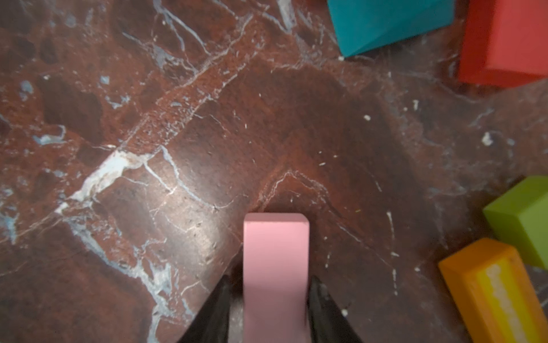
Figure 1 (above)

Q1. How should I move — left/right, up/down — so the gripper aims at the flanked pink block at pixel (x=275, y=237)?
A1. Correction is 0.5 centimeters right and 2.5 centimeters up.

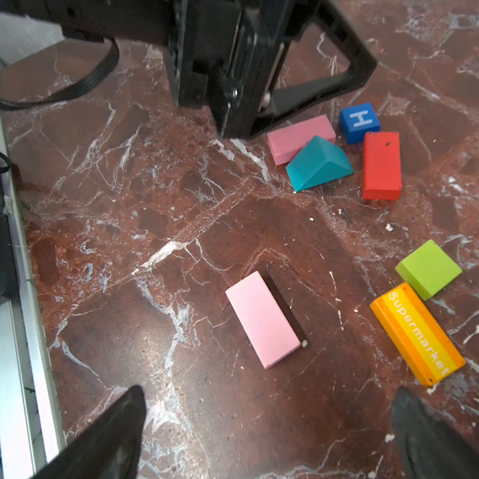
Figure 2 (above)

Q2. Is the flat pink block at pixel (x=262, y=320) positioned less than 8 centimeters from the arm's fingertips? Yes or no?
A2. No

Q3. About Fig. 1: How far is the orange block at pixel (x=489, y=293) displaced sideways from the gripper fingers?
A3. About 10.6 centimeters right, I think.

